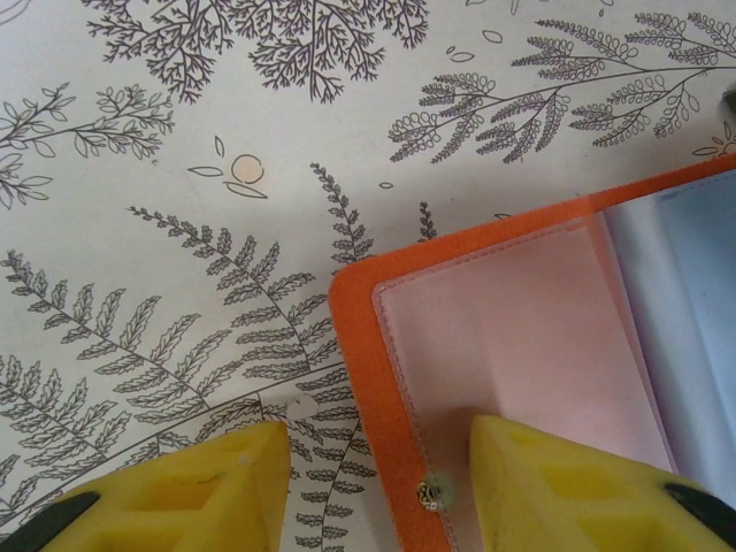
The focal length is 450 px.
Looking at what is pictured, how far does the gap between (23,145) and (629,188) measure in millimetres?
145

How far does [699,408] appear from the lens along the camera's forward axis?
10.6 centimetres

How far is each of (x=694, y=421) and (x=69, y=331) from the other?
0.487ft

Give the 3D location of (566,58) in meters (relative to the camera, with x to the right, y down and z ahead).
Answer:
(0.052, -0.058, 0.118)

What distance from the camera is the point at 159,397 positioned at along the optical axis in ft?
0.336

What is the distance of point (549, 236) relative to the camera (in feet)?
0.339

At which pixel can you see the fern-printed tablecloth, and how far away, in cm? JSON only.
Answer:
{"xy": [148, 230], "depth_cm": 10.4}

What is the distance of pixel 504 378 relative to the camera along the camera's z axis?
99 millimetres

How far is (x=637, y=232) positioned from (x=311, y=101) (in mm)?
85

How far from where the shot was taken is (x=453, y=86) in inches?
4.50

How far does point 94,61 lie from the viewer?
0.104m

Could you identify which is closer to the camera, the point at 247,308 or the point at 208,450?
the point at 208,450

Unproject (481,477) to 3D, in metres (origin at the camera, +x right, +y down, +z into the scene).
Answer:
(0.021, 0.038, 0.085)

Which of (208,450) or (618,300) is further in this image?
(618,300)

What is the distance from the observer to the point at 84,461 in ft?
0.328

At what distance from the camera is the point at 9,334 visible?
0.326 feet

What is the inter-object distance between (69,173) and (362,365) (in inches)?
3.17
